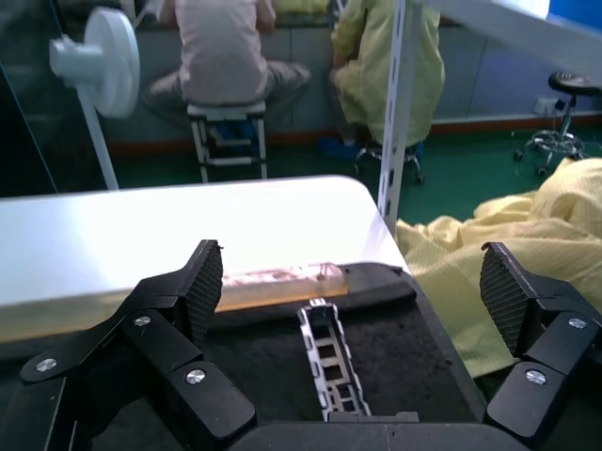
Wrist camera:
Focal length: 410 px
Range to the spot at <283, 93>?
2.2 m
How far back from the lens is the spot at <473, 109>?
2.7 m
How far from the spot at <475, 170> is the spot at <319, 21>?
1.3 m
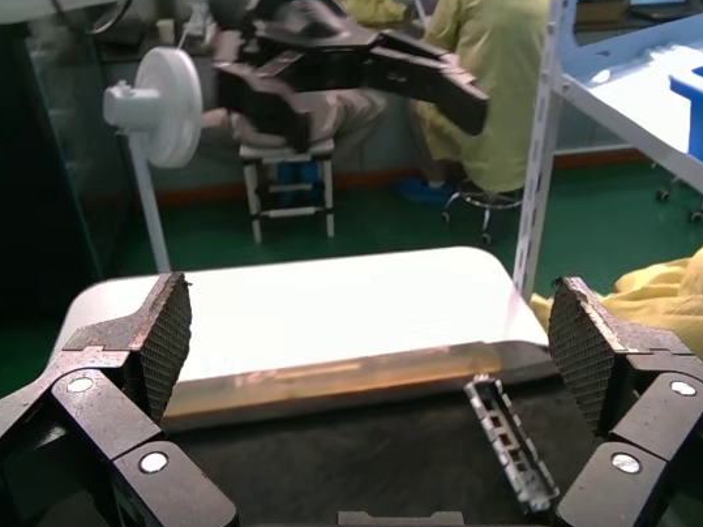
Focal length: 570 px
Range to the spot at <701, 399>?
0.1 m
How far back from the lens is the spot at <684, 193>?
2.8 m
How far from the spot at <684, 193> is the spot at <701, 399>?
3.1 m
